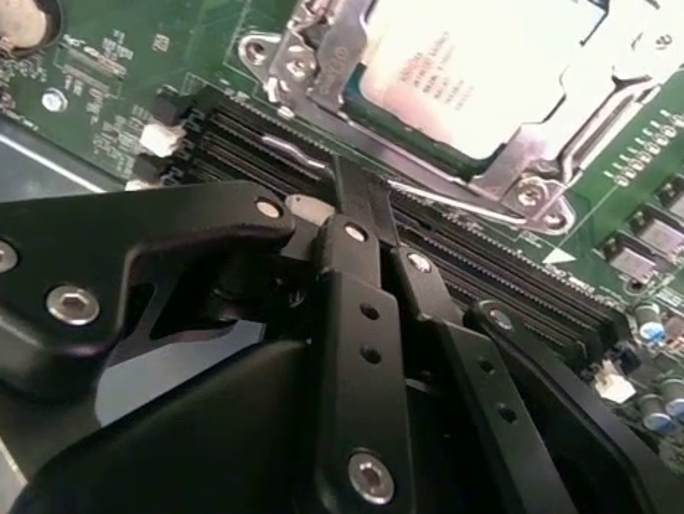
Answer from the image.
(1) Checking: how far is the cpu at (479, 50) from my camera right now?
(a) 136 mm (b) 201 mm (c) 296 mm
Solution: a
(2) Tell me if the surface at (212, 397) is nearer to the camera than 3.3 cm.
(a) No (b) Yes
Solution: a
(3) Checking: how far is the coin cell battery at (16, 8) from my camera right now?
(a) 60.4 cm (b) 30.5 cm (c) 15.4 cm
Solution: c
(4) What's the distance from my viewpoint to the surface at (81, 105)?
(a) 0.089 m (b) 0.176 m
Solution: b
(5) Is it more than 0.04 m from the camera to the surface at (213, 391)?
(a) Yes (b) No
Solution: a
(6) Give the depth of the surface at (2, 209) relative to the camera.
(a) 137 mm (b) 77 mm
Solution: b
